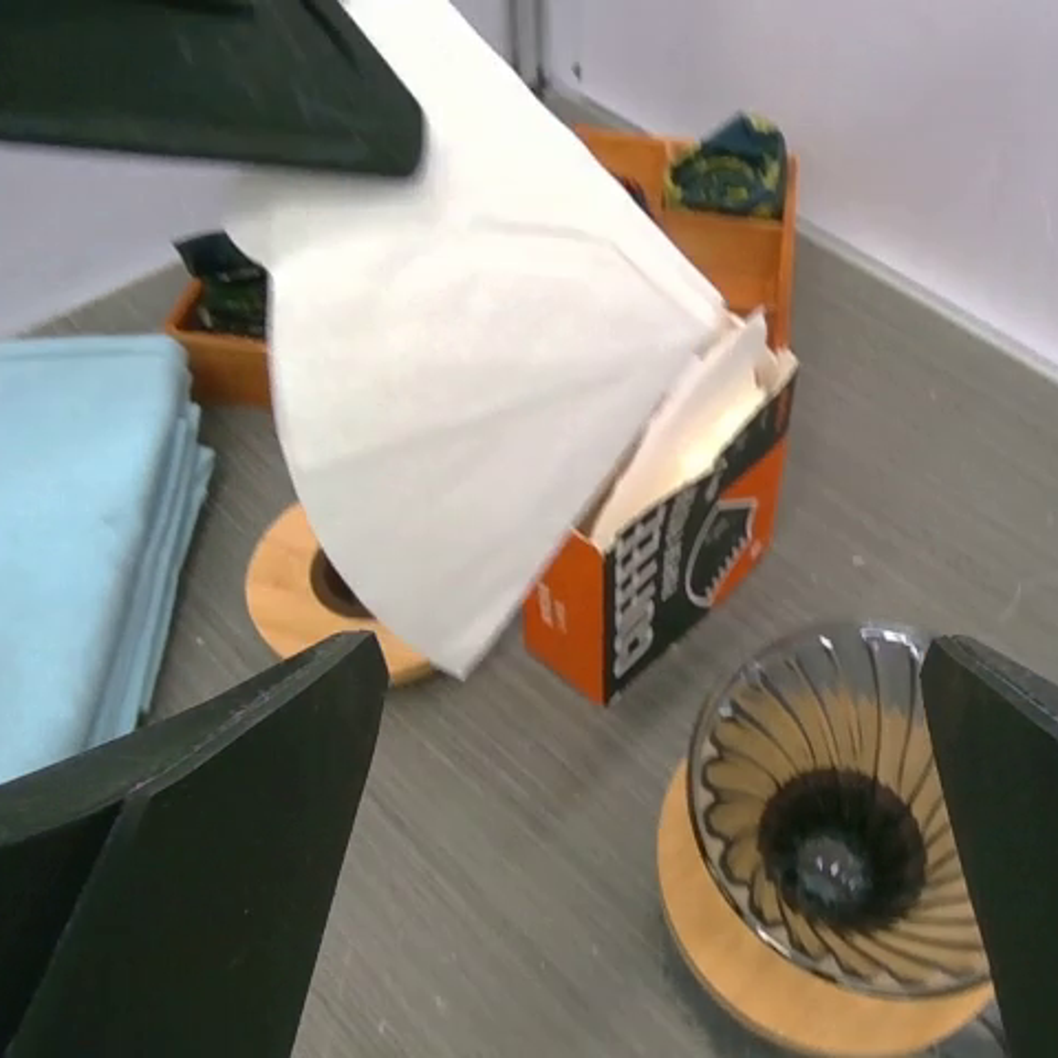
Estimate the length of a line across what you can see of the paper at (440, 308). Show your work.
Physical size: about 8.6 cm
Edge pixels: (286, 456), (594, 163)
Apparent size = sqrt((594 - 286)^2 + (456 - 163)^2) = 425 px
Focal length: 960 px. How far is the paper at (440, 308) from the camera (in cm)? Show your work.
Distance from the camera = focal length * physical size / apparent size = 960 * 8.6 / 425 = 19.4 cm
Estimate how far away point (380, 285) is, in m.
0.177
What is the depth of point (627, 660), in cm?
43.6
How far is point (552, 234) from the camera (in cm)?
19.2
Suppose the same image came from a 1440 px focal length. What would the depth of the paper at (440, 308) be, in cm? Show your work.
Distance from the camera = focal length * physical size / apparent size = 1440 * 8.6 / 425 = 29.1 cm
